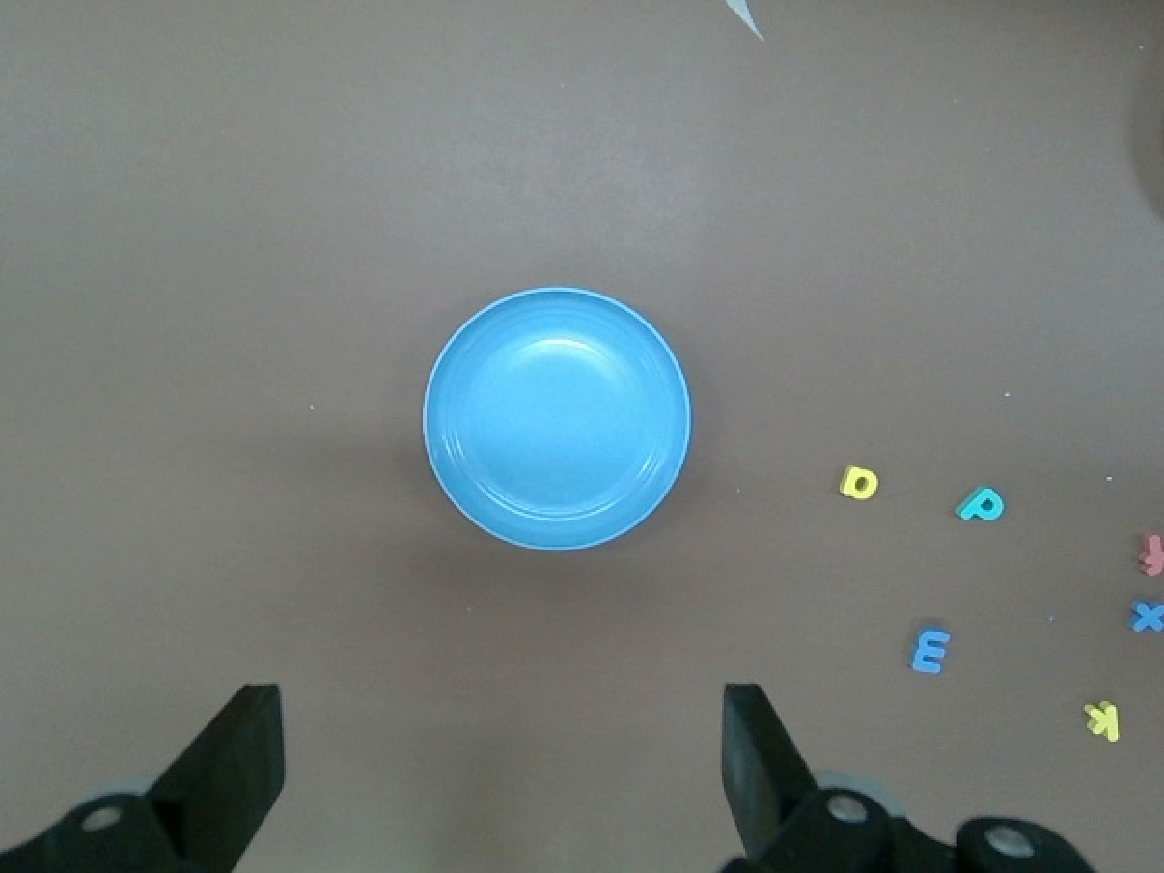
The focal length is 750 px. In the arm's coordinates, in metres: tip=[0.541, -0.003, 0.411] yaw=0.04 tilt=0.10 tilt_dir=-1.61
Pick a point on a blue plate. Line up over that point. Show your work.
Blue plate: pixel (556, 420)
Spot straight below the gripper: (542, 398)
Gap right in the image ≈ 0.010 m
Gap up in the image ≈ -0.017 m
Image right, in the arm's axes = (cos(yaw), sin(yaw)) = (cos(0.04), sin(0.04)) = (0.999, 0.040)
Image up, in the arm's axes = (-sin(yaw), cos(yaw)) = (-0.040, 0.999)
Move = gap right × image right + gap up × image up = 0.010 × (0.999, 0.040) + (-0.017) × (-0.040, 0.999) = (0.011, -0.017) m
New position = tip + move = (0.541, -0.003) + (0.011, -0.017) = (0.552, -0.020) m
Length of the move = √(0.011² + (-0.017)²) = 0.02025 m
Lined up before the move (within 0.02 m)? 0.02025 ≥ 0.02, so no
